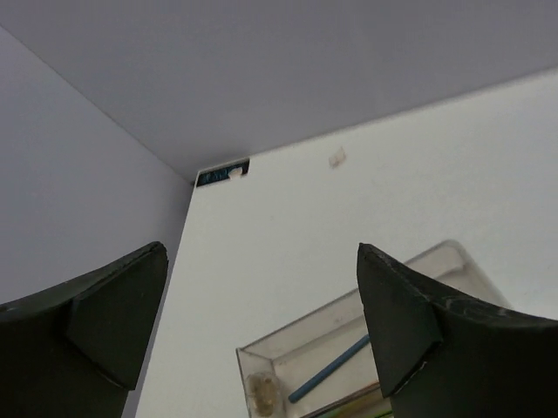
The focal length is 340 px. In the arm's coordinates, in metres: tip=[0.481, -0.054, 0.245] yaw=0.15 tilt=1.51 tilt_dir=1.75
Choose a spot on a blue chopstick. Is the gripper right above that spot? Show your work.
Blue chopstick: pixel (330, 370)
Spot straight below the gripper: (387, 360)
Offset right in the picture ≈ -0.057 m
Offset up in the picture ≈ -0.003 m
Picture right, in the arm's axes = (cos(yaw), sin(yaw)) = (cos(0.15), sin(0.15)) = (0.989, 0.149)
Picture up, in the arm's axes = (-sin(yaw), cos(yaw)) = (-0.149, 0.989)
Move = offset right * picture right + offset up * picture up = -0.057 * (0.989, 0.149) + (-0.003) * (-0.149, 0.989) = (-0.056, -0.011) m
Goal = tip + move = (0.481, -0.054) + (-0.056, -0.011) = (0.425, -0.065) m
Length of the move = sqrt((-0.056)^2 + (-0.011)^2) = 0.057 m
Lined up (within 0.02 m)? 0.057 >= 0.02, so no
